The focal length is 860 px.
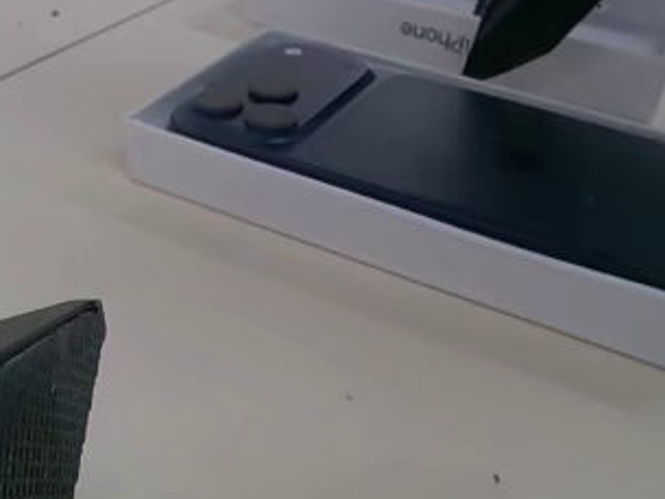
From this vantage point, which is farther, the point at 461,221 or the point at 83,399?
the point at 461,221

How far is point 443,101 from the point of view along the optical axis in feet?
0.90

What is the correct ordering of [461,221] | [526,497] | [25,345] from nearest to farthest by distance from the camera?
[25,345]
[526,497]
[461,221]

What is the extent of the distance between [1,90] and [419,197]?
0.577ft

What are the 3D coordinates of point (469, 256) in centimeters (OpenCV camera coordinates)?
(3.5, 0.2, 21.8)

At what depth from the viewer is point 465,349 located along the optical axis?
21.6 cm

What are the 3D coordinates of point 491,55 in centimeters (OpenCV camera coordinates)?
(5.5, -6.7, 29.8)

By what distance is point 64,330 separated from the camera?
92mm

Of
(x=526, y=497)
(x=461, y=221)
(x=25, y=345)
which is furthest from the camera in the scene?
(x=461, y=221)

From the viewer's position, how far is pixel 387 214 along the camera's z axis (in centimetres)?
22.2

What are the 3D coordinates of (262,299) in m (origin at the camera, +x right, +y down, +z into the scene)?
(-0.018, 0.013, 0.228)

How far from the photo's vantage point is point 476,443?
0.622 ft

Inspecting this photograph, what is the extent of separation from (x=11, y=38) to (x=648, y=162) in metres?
0.26

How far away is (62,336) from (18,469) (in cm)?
1.8

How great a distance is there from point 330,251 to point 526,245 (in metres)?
0.06

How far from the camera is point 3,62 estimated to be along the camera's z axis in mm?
333

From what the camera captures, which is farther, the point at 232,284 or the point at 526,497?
the point at 232,284

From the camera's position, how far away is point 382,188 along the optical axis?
228 mm

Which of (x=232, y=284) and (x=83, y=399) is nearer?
(x=83, y=399)

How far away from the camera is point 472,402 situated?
0.658 ft

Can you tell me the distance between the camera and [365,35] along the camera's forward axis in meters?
0.35

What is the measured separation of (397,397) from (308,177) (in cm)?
6.6

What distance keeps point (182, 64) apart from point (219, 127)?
10.5 cm
